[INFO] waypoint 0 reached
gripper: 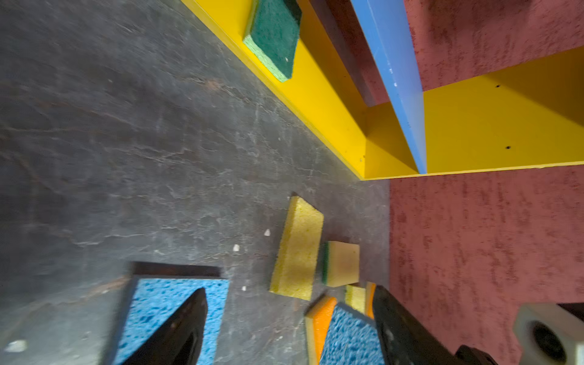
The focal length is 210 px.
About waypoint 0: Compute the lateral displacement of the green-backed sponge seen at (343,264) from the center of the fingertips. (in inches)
4.0 inches right
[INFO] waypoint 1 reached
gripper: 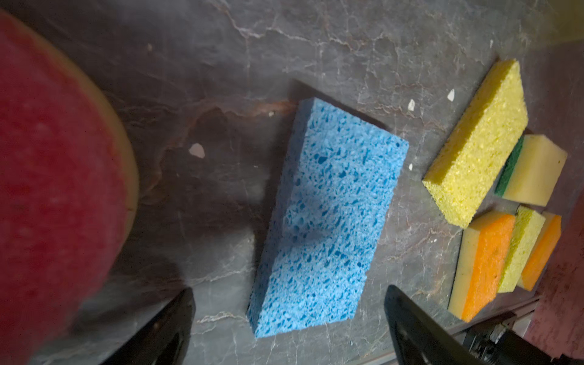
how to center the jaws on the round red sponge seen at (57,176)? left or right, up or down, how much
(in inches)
2.0 inches left and 2.7 inches up
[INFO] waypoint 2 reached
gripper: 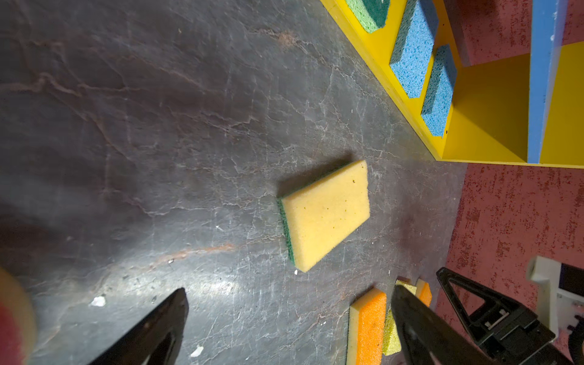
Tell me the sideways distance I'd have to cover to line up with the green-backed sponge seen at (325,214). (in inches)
1.5 inches right
